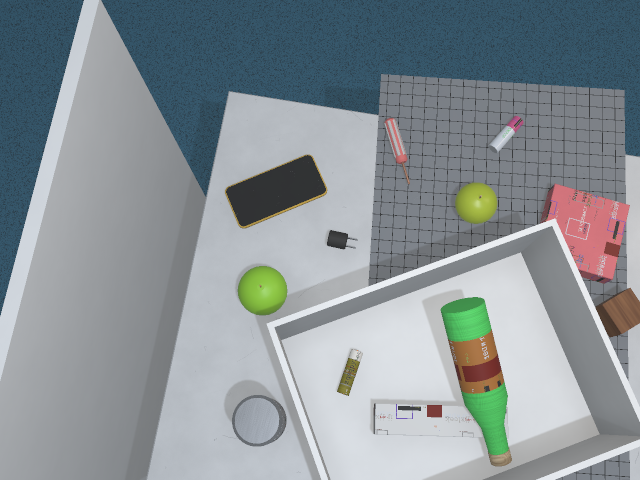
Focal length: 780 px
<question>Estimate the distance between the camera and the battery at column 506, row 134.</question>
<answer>121.1 centimeters</answer>
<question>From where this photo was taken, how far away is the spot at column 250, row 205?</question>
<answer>120.0 centimeters</answer>
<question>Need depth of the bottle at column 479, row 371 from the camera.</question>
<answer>103.4 centimeters</answer>
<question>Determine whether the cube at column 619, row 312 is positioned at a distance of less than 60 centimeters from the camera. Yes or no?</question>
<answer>no</answer>
